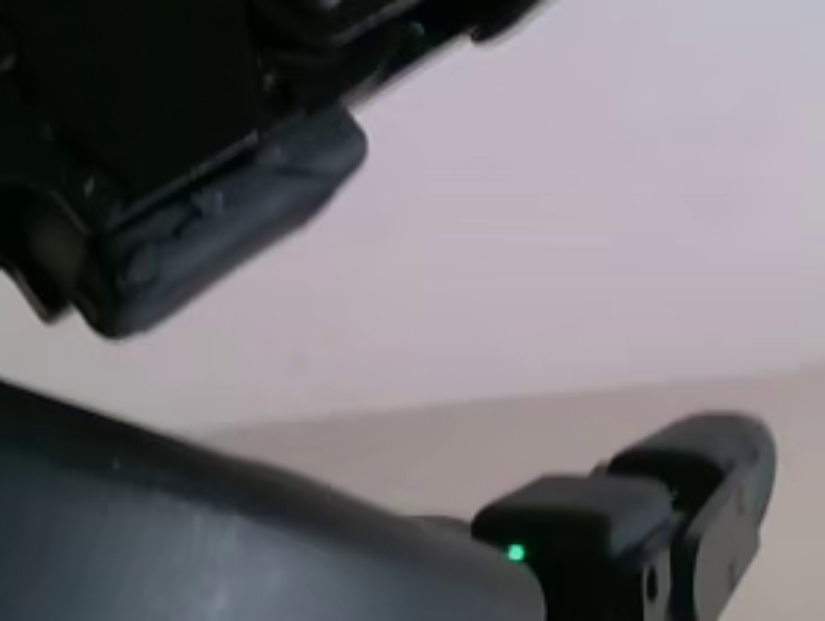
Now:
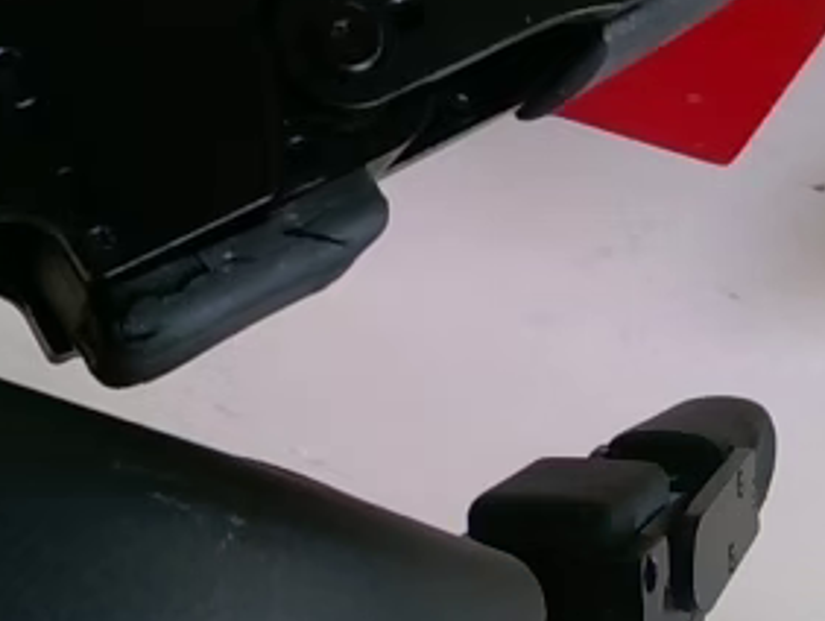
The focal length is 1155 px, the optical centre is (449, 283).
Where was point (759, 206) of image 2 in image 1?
out of view
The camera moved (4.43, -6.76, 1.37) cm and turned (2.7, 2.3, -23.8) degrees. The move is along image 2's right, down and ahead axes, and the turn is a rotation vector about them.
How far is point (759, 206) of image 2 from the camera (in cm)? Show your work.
Same point in image 1: out of view, so can't triangulate
Depth ~ 27.9 cm
